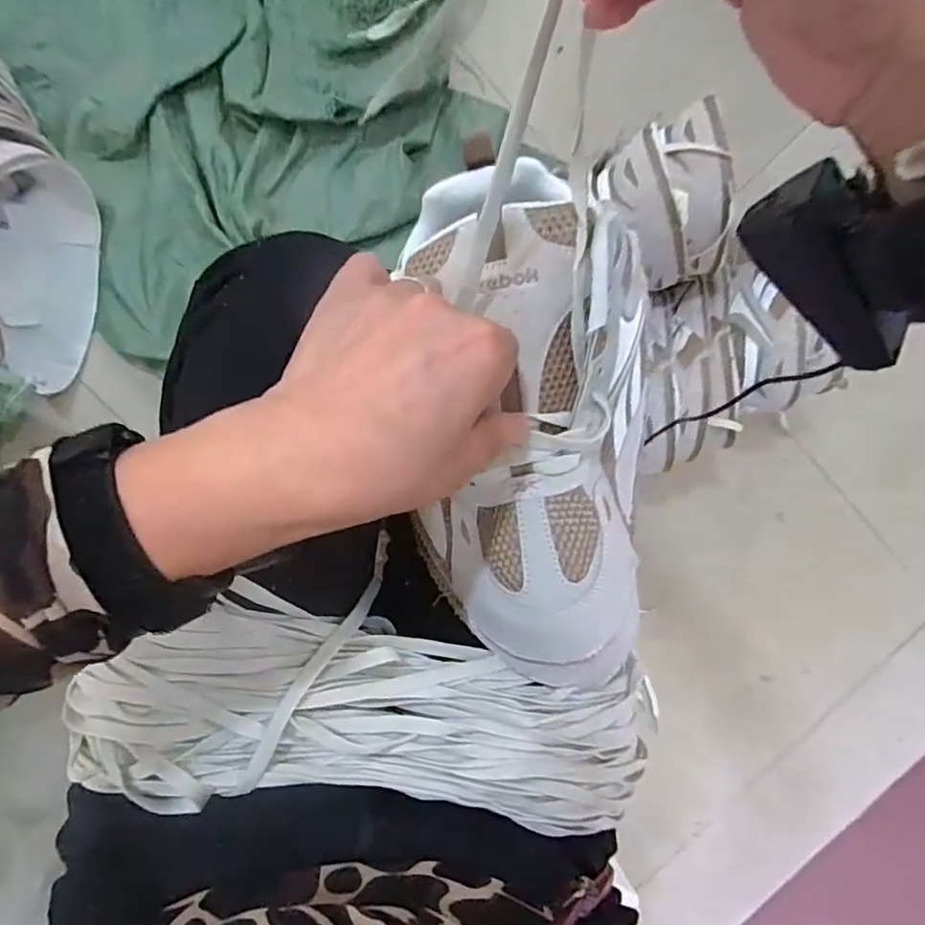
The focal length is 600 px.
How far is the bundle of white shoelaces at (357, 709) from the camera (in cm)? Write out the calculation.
Edge pixels: (67, 694), (651, 728)
True span: about 32.0 cm
Span in pixels = sqrt((651 - 67)^2 + (728 - 694)^2) = 585 px
Depth = focal length * true span / span in pixels = 600 * 32.0 / 585 = 32.8 cm
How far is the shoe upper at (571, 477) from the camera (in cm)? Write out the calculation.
Edge pixels: (518, 158), (552, 685)
True span: about 26.1 cm
Span in pixels = sqrt((552 - 518)^2 + (685 - 158)^2) = 528 px
Depth = focal length * true span / span in pixels = 600 * 26.1 / 528 = 29.7 cm
